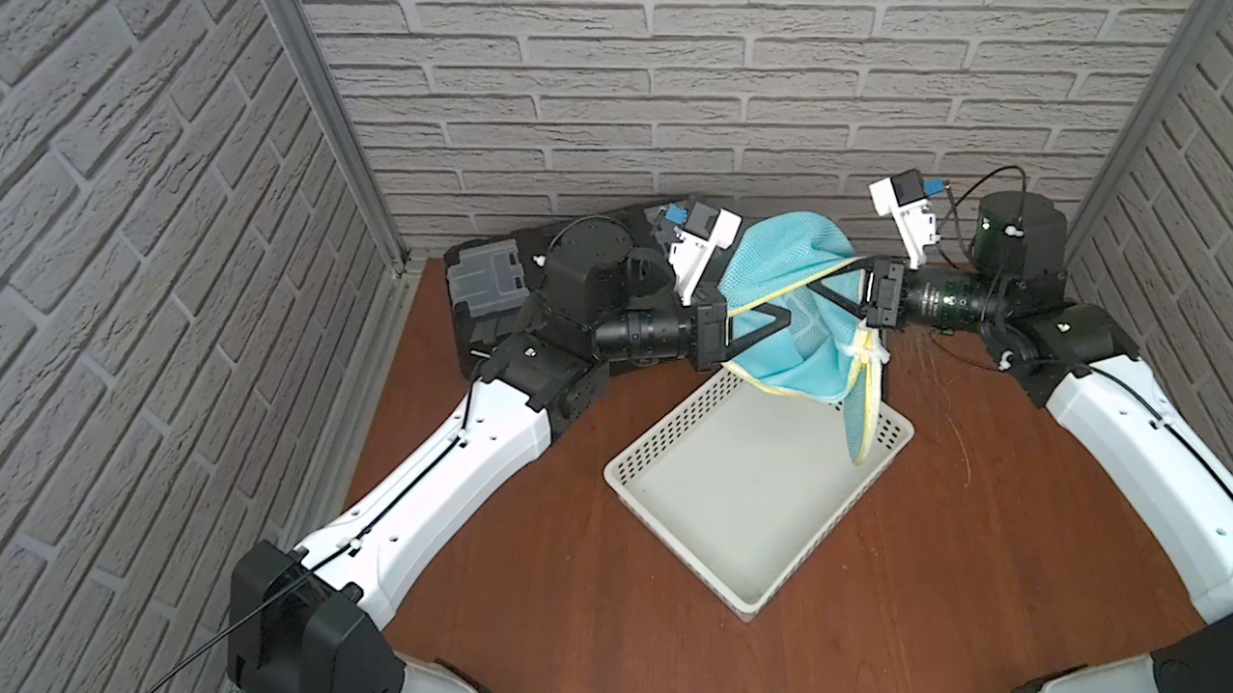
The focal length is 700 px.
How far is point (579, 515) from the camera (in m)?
0.928
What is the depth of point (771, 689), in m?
0.804
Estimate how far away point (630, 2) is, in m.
0.920
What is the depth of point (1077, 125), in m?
1.067
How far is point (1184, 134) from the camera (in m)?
0.967
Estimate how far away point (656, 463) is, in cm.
96.2
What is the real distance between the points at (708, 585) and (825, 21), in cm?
74.0
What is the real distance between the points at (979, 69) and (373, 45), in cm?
85.1
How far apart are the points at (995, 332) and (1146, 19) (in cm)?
66.3
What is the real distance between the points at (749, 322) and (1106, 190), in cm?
79.1
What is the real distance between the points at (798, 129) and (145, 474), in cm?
91.7
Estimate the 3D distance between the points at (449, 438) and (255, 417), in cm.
53.4
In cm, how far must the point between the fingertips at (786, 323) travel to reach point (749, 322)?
3.5
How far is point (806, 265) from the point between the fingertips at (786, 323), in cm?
5.8
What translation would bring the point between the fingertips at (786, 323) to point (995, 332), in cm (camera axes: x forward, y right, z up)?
-9.4, 15.8, -0.7
